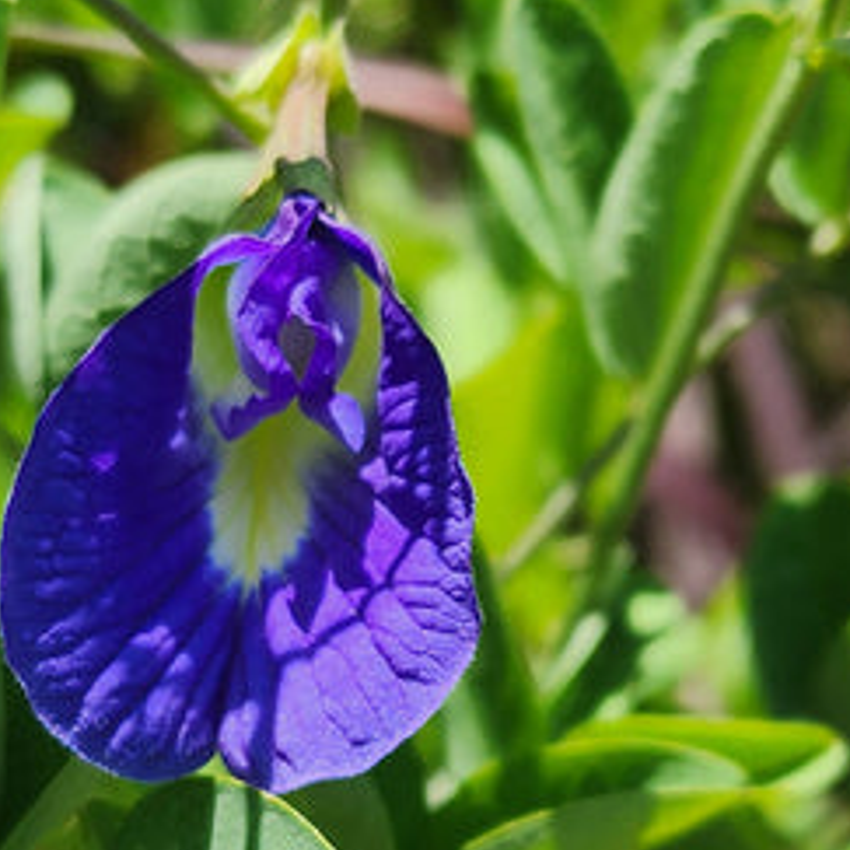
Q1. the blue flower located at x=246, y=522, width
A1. 3.5 cm.

